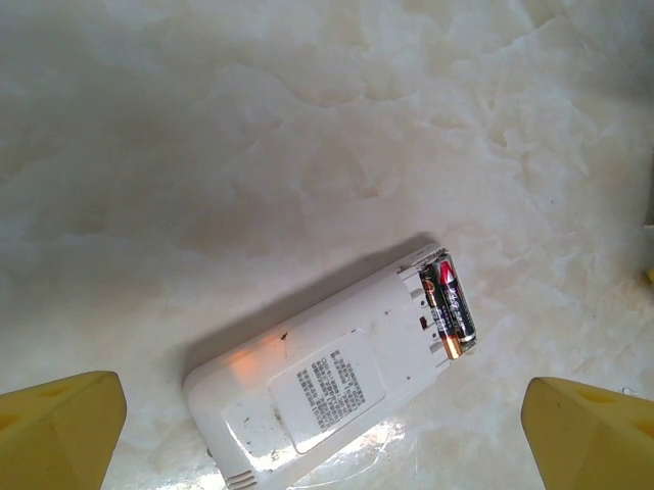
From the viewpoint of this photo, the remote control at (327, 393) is 15.0 centimeters away.
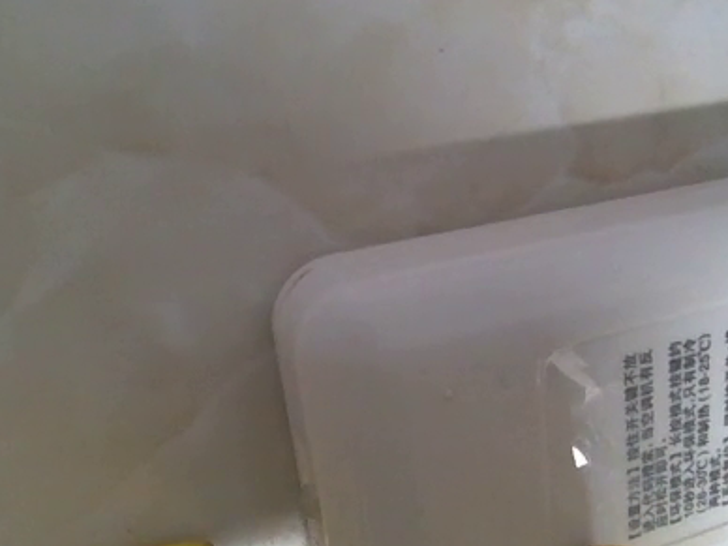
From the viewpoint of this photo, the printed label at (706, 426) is 9.0 centimeters away.
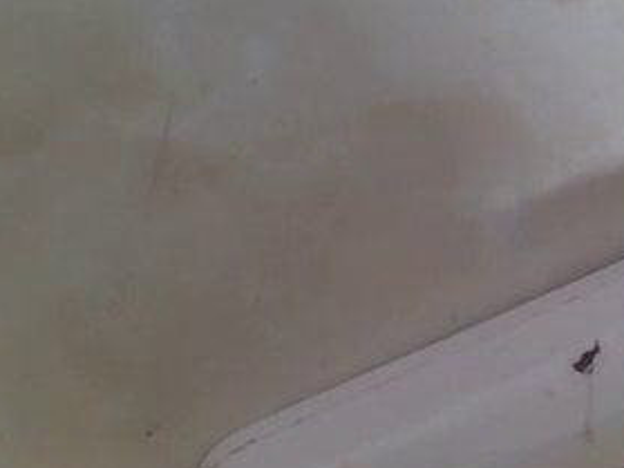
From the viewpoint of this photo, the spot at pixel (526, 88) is 8.5 centimeters away.
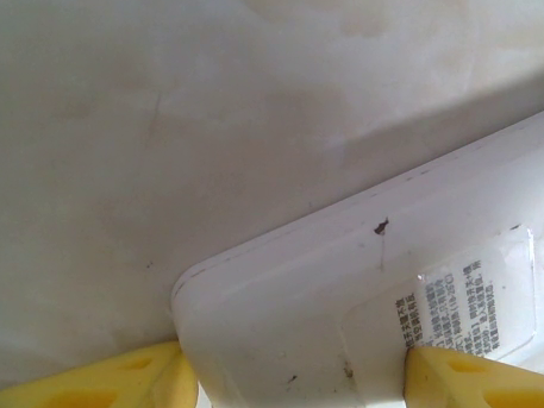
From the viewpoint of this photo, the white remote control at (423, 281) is 8.3 centimeters away.
